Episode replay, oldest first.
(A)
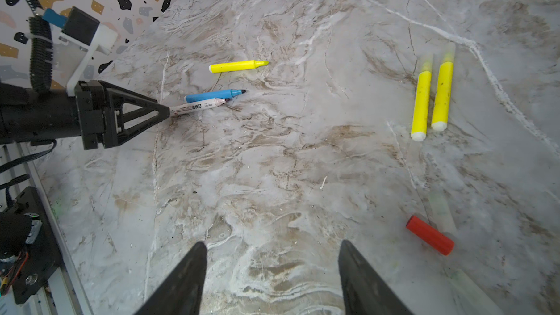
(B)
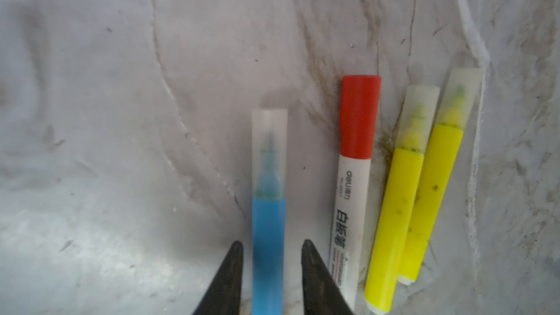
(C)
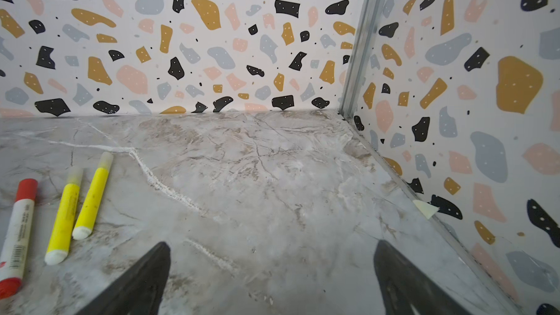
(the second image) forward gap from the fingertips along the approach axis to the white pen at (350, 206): 0.017 meters
